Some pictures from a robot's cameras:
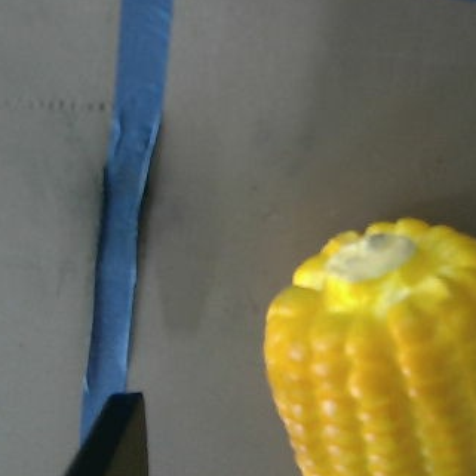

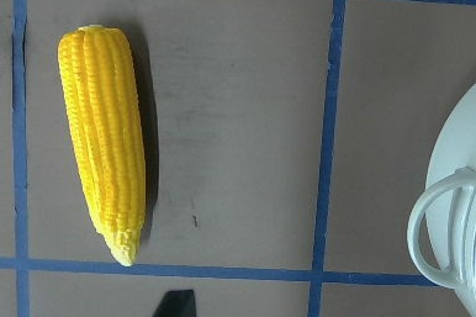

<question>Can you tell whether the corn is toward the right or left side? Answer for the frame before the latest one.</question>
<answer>Right.</answer>
